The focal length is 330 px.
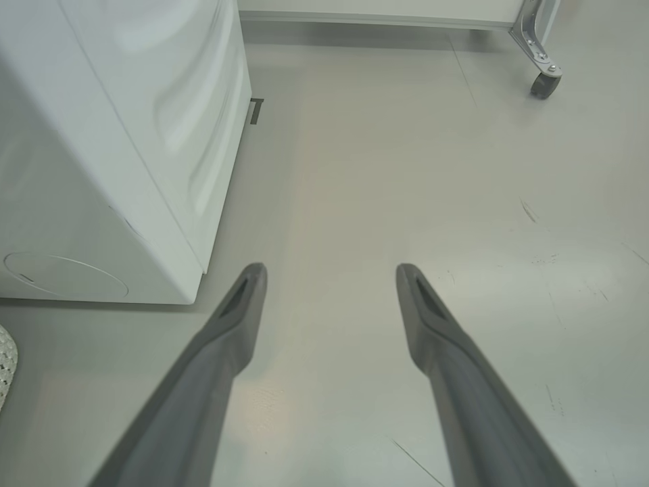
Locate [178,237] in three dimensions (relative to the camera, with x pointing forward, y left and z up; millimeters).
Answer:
(324, 146, 6)

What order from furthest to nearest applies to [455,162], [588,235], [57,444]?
[455,162]
[588,235]
[57,444]

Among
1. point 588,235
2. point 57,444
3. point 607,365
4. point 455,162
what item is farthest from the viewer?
point 455,162

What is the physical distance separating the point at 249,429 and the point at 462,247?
0.35 meters

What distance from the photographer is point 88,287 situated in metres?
0.32

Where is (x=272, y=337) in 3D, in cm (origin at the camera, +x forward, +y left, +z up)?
(37.3, 6.3, -10.8)

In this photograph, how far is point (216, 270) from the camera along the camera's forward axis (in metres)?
0.43

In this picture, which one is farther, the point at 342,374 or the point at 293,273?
the point at 293,273

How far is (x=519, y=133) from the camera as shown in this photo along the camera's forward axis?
0.62 metres

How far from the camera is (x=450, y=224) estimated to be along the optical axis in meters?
0.48

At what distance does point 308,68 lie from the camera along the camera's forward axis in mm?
761

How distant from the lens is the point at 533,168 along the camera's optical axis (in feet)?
1.85

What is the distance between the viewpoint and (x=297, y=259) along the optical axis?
44.1 cm

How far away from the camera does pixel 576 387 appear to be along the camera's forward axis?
346 millimetres

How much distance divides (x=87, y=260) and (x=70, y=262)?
0.064 ft

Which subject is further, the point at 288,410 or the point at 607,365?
the point at 607,365

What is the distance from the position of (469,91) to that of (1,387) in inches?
34.46

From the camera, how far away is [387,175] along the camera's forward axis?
0.55m

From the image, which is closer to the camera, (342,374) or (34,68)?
(34,68)

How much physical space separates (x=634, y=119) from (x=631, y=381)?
57.8cm

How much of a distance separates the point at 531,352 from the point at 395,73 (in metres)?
0.63

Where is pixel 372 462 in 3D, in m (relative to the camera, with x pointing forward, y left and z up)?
(0.299, -0.044, -0.208)
